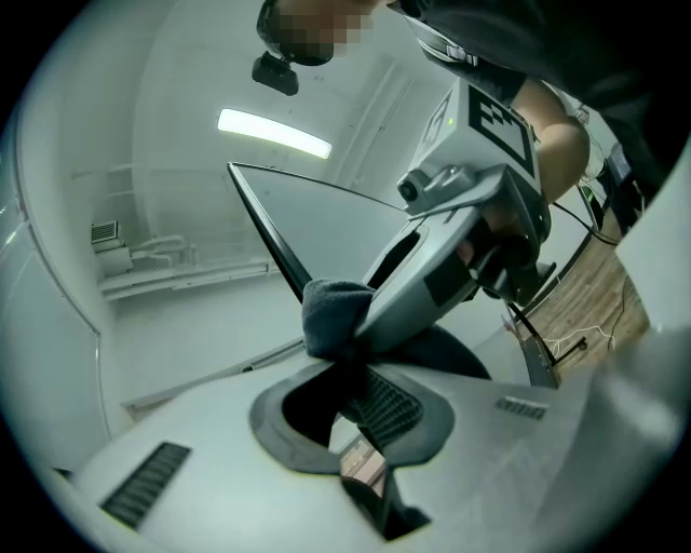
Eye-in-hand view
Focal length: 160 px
Prompt: How far away does the point at [216, 188] sit from the point where this was shot, in m? Digits only.
Response: 1.48

Prompt: Compute the depth of the point at [283, 302] in camera coordinates. Use m. Digits only.
Response: 2.11

Prompt: From where this photo was taken, how far away is the point at [373, 188], in m? Digits only.
Response: 2.49

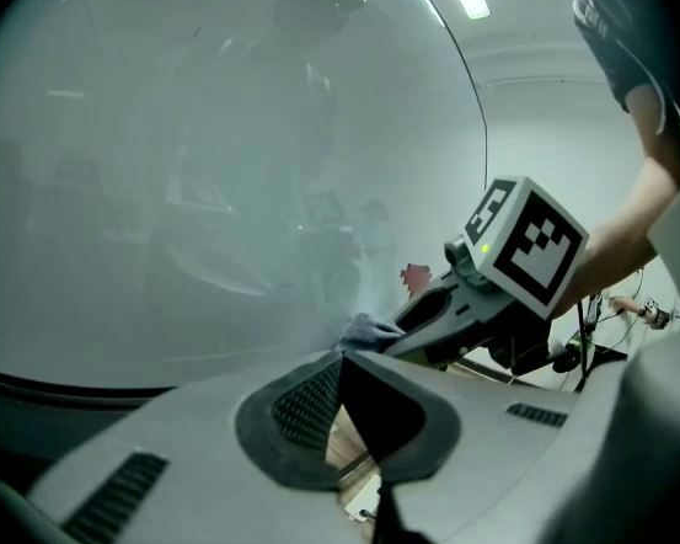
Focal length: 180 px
Prompt: How far away does the point at [499, 281] sit from the point where this was shot, in m? Digits only.
Response: 0.09

Prompt: Compute the depth of the point at [450, 291] in camera coordinates. Use m. Digits only.
Response: 0.16

Prompt: From where this photo was taken, how far away is the point at [449, 319], in m? Digits only.
Response: 0.13

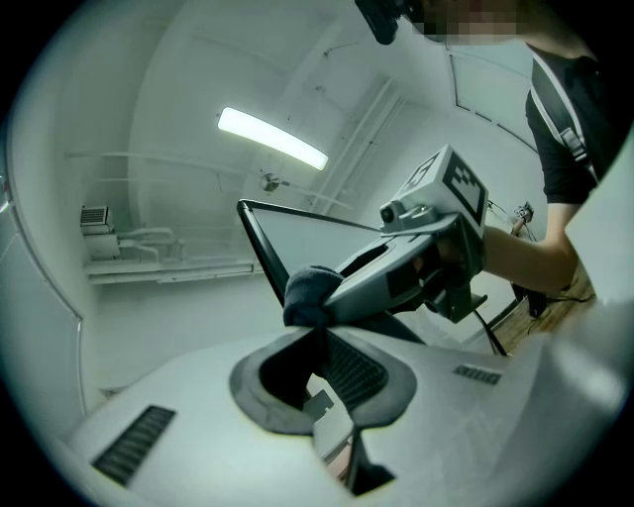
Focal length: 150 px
Prompt: How far away does the point at [384, 166] sit from the point where this was shot, in m? Digits only.
Response: 2.12

Prompt: Compute the depth of the point at [245, 327] in camera coordinates. Use m. Digits only.
Response: 1.57

Prompt: From where this photo was taken, how far away is the point at [335, 252], in m? Digits only.
Response: 0.23

